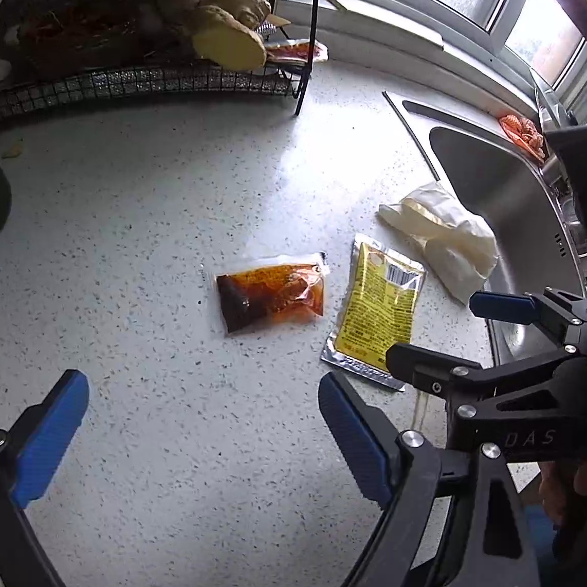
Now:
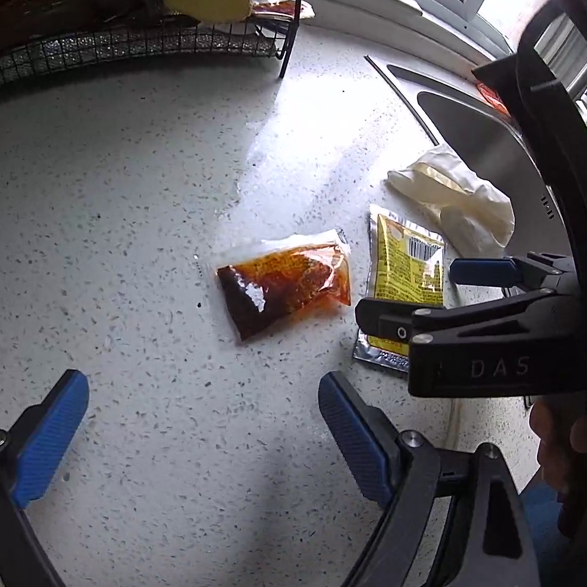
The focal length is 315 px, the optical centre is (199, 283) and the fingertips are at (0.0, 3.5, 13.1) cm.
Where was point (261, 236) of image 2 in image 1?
[255, 254]
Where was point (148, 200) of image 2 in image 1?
[170, 218]
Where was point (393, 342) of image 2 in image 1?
[358, 351]
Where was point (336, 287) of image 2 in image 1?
[309, 299]
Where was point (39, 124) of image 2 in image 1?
[86, 144]
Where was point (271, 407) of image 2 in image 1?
[245, 388]
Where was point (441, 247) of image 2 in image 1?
[419, 274]
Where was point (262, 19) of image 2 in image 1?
[279, 64]
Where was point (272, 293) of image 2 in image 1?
[255, 298]
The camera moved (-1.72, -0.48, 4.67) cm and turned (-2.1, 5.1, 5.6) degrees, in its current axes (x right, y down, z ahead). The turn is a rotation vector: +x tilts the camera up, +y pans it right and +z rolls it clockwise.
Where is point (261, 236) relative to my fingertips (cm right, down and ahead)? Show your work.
In image 1: (255, 254)
Lens distortion: small
Without the rotation = (255, 254) rotated by (2.1, -5.1, -5.6) degrees = (223, 239)
Disparity in x = 223 - 261 = -38 px
Pixels from centre = 223 - 199 = 24 px
Depth = (focal length * move right - pixels from centre * move ahead) / disparity = (315 * (-1.72) - 24 * 4.67) / (-38) = (-541.8 - 112.08) / (-38) = -653.88 / (-38) = 17.2 cm
Right of the camera = (x - centre x) * depth / focal length = (261 - 199) * 17.2 / 315 = 3.4 cm
Down from the camera = (y - centre y) * depth / focal length = (236 - 283) * 17.2 / 315 = -2.6 cm
Offset = (right, down, depth) - fingertips = (3.4, -2.6, 17.2) - (0.0, 3.5, 13.1) = (3.4, -6.1, 4.1) cm
Between the fingers? no
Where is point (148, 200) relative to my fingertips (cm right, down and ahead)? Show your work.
In image 1: (170, 218)
Lens distortion: too large to triangulate
Depth: about 17.7 cm
Right of the camera: about -3.0 cm
Down from the camera: about -4.8 cm
Offset = (right, down, depth) - fingertips = (-3.0, -4.8, 17.7) - (0.0, 3.5, 13.1) = (-3.0, -8.3, 4.6) cm
Between the fingers? no
